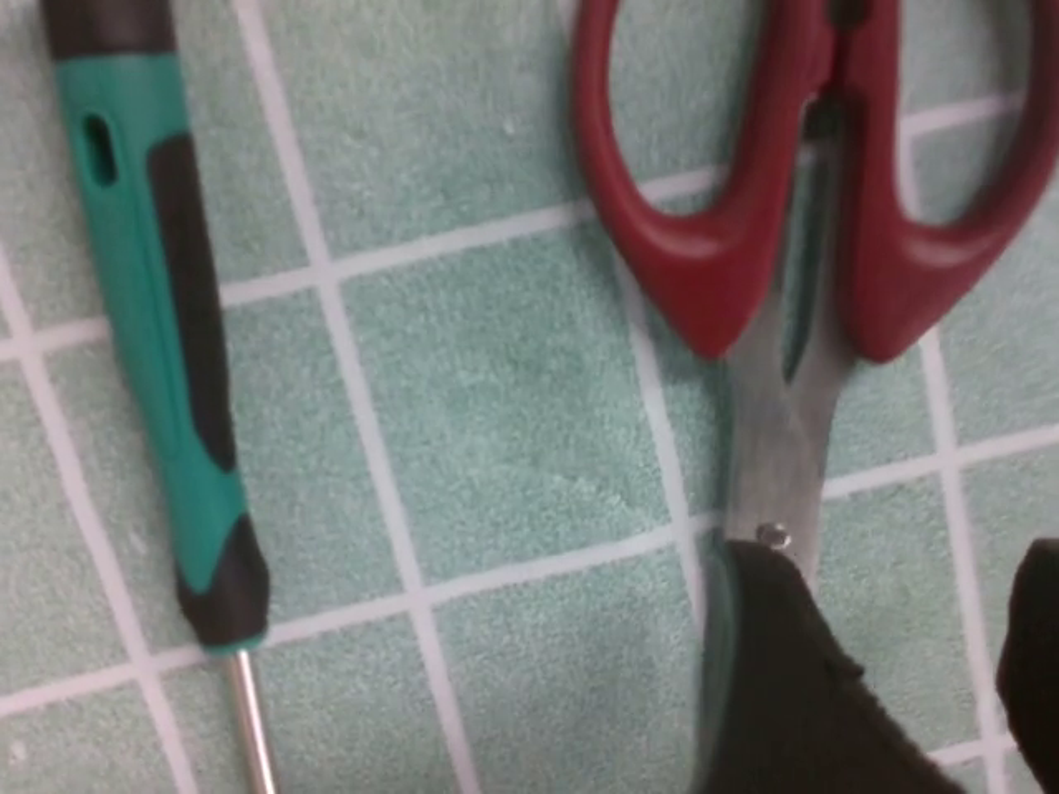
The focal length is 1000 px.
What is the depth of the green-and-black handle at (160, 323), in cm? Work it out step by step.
Actual size: about 1.5 cm
Opposite edges: (112, 332), (221, 313)
Apparent size = sqrt((221 - 112)^2 + (332 - 313)^2) = 111 px
Distance = focal length * actual size / apparent size = 1000 * 1.5 / 111 = 13.5 cm
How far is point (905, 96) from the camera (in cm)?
15.0
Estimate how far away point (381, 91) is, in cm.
14.4
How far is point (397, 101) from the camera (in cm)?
14.5
